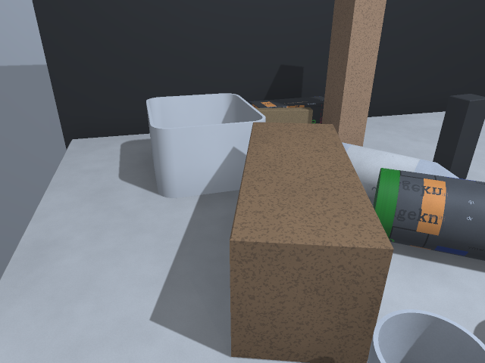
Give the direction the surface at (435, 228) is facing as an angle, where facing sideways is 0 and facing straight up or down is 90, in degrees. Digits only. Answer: 6
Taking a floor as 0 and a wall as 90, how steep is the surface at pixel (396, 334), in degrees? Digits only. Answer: 89
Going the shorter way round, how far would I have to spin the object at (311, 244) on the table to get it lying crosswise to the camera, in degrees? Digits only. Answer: 85
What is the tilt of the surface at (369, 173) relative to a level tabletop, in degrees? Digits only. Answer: 69
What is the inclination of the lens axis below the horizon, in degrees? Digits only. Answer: 26
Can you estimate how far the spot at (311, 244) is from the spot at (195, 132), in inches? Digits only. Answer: 8.8
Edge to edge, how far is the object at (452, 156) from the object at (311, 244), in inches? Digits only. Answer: 6.2
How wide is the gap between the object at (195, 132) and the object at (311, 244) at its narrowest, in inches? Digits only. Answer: 0.8
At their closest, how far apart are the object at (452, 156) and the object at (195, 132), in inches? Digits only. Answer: 8.2
